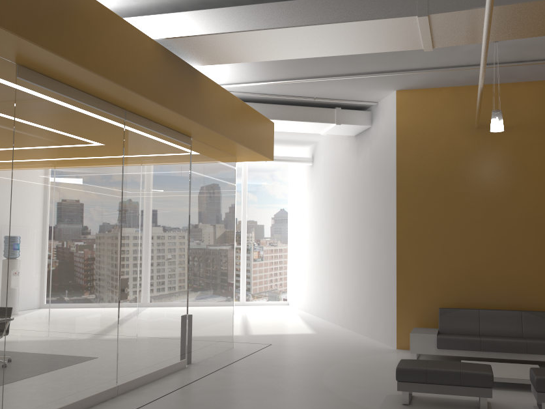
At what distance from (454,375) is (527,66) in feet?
16.9

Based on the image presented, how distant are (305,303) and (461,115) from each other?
7644 mm

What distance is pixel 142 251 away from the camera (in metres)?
7.16

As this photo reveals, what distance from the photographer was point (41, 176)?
548cm

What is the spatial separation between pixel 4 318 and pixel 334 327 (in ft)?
28.2

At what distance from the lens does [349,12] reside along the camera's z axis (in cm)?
597

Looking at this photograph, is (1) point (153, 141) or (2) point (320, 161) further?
(2) point (320, 161)

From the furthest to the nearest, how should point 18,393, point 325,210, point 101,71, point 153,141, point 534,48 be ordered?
point 325,210 > point 534,48 > point 153,141 > point 101,71 > point 18,393

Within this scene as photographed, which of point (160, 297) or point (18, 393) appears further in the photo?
point (160, 297)

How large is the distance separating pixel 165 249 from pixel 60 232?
81.9 inches

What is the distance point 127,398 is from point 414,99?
6.73 m

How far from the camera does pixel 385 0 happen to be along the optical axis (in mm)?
5858

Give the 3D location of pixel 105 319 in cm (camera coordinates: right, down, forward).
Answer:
(-183, 127, 641)

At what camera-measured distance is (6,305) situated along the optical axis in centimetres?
503

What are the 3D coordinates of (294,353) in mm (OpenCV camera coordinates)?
(359, 2414, 9287)

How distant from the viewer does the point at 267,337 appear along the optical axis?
11107 millimetres

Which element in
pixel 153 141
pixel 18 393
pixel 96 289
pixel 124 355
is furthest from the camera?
pixel 153 141

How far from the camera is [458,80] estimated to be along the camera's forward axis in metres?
9.48

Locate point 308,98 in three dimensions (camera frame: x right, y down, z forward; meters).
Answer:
(0.68, -1.96, 10.72)

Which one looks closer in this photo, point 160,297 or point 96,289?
point 96,289

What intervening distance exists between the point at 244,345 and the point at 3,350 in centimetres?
555

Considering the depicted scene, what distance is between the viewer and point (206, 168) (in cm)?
893

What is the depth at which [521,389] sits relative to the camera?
6927 millimetres
